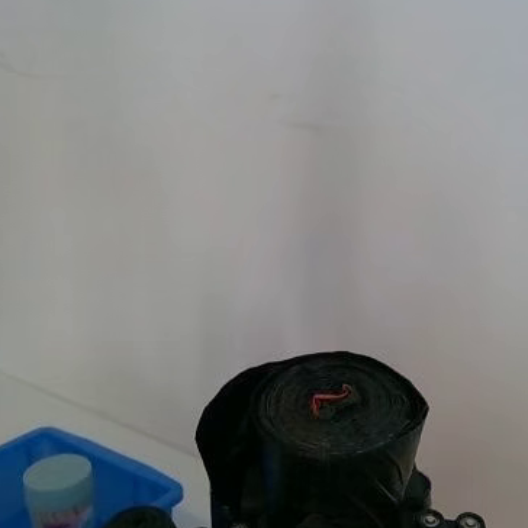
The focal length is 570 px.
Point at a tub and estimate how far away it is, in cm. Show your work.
Pixel: (60, 506)
Opposite edges: (28, 512), (93, 512)
Span in pixels = 93 − 28 = 65 px
Physical span ≈ 4.7 cm
Distance from the camera = focal length × physical span ÷ span in pixels = 570 × 4.7 ÷ 65 = 41.2 cm
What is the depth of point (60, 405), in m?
0.702
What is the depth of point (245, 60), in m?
0.468
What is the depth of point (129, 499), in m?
0.478
